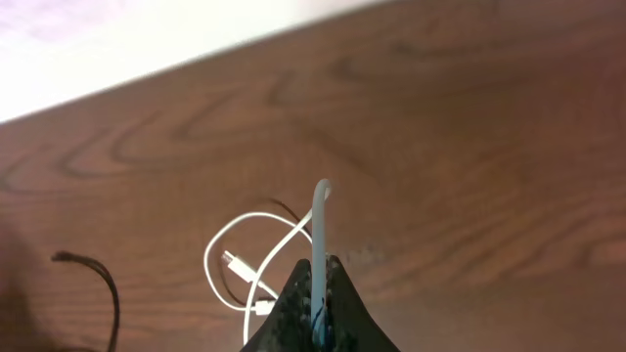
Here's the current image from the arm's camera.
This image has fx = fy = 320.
(1) How much farther from the viewer is the spot at (33,153) than the spot at (552,143)? (in meters) Return JSON.
Solution: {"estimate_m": 0.153}
(2) Depth order question: does the spot at (28,61) come after the spot at (568,136) going away from the camera? Return JSON.
Solution: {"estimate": true}
(3) Quick one: depth of the spot at (257,75)? (in meters) Return JSON.
Solution: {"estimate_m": 0.423}
